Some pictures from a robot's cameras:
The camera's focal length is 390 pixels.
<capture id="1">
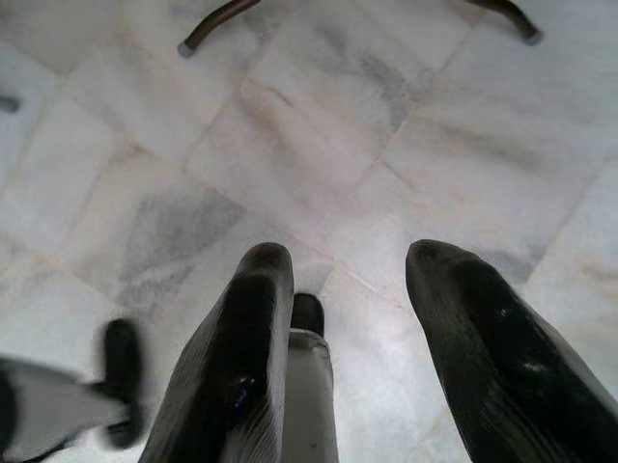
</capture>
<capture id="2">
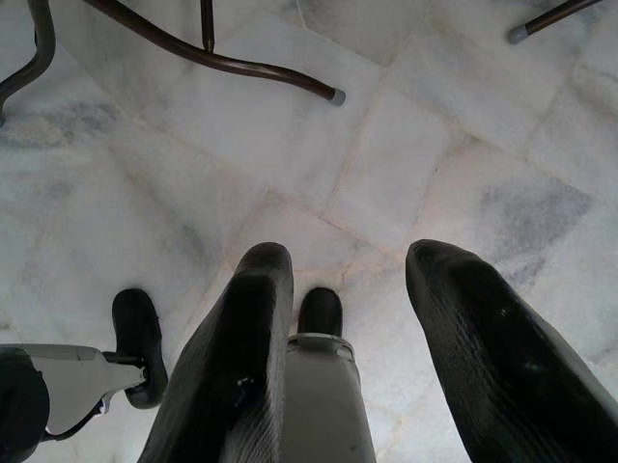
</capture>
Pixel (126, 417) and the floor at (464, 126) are 749mm apart.
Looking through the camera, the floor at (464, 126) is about 672mm away.
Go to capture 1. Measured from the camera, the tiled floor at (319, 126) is 680mm away.
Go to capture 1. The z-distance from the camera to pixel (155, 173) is 681mm.
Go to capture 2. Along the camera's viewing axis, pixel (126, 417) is 646mm out.
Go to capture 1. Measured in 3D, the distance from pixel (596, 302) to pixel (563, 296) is 52mm.
